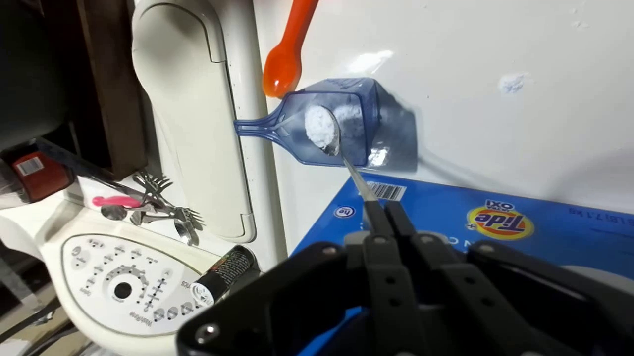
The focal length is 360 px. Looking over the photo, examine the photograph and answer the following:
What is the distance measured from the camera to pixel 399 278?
9.8cm

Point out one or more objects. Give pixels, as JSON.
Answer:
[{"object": "silver spoon", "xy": [356, 180]}]

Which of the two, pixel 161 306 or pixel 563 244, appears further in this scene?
pixel 161 306

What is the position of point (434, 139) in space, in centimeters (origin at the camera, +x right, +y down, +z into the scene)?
(10.5, -3.8, 33.4)

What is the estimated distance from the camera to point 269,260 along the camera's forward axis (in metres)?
0.528

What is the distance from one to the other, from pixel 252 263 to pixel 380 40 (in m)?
0.367

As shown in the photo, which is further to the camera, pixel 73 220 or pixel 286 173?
pixel 73 220

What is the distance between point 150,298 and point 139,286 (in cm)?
3.1

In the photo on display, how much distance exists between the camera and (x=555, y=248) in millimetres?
262

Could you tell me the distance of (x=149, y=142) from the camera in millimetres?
516

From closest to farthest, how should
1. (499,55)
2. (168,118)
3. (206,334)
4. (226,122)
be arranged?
(206,334), (499,55), (226,122), (168,118)

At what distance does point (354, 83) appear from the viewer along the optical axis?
31.1cm

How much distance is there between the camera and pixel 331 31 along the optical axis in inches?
12.93

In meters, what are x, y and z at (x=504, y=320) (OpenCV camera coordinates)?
(0.041, 0.031, 0.080)

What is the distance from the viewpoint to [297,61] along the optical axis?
0.353 m

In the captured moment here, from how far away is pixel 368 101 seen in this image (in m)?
0.297

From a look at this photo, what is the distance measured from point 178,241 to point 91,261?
158 millimetres

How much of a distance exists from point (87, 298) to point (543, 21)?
698mm
